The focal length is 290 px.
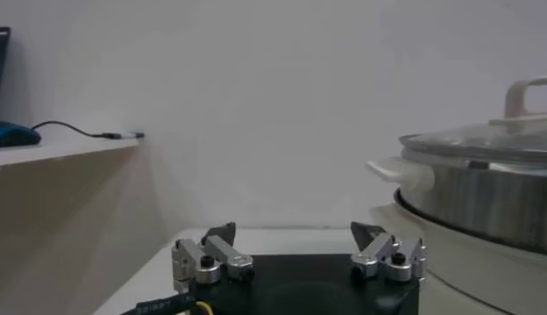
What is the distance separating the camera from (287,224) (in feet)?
2.14

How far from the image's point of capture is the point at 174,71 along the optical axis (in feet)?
2.10

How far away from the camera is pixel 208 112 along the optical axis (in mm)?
642

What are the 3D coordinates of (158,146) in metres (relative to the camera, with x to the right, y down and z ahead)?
(-0.262, -0.026, 0.659)

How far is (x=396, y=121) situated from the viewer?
0.61 meters

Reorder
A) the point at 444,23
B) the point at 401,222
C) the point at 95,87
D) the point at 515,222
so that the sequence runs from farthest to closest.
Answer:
the point at 95,87 → the point at 444,23 → the point at 401,222 → the point at 515,222

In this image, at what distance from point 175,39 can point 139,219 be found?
418 mm

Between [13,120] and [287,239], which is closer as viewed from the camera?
[287,239]

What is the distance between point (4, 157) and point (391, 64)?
2.141ft

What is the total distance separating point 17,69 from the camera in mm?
671

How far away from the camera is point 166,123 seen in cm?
65.2

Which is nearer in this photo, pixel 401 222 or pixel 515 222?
pixel 515 222

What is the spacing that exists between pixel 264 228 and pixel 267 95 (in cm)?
29.5

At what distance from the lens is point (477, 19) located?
565mm

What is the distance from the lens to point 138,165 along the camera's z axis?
66.6 centimetres

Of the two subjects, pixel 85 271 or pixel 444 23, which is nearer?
pixel 444 23

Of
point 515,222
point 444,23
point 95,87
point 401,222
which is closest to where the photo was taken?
point 515,222

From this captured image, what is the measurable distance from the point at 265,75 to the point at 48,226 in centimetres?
62.6

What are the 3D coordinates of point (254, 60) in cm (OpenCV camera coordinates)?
(-4.0, -20.9, 62.1)

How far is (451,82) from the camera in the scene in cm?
57.8

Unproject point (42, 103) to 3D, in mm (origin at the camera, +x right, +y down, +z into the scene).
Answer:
(-535, -126, 672)

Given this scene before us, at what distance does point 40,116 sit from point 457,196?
834mm

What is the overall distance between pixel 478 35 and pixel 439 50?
0.08 metres
